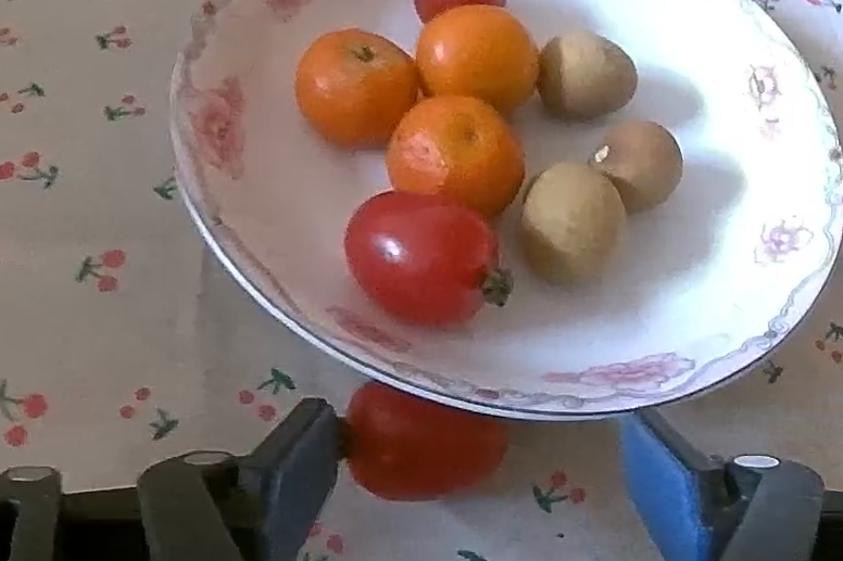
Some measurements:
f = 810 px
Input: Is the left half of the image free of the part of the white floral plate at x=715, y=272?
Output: yes
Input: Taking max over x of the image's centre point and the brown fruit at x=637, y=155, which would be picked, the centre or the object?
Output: the object
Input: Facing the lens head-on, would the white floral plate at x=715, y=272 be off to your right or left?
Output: left
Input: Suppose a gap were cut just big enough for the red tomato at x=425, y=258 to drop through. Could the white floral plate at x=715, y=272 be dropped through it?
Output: no
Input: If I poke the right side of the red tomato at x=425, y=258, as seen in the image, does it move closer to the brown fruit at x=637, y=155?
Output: no
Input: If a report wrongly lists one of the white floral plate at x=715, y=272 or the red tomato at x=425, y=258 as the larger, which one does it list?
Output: the red tomato
